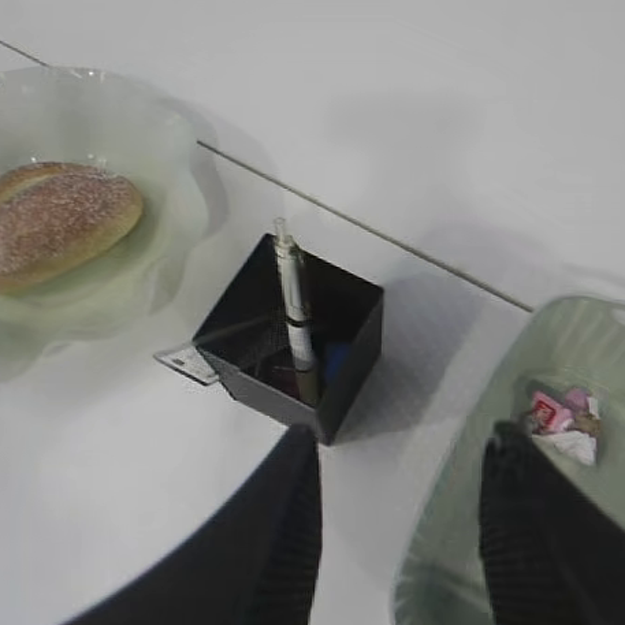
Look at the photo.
Does the bread lie on the left-hand or right-hand side of the gripper? Reply in plain English.
The answer is left.

What is the remaining forward travel for the fingers to reach the bread in cm? Reply in plain English.
Roughly 29.4 centimeters.

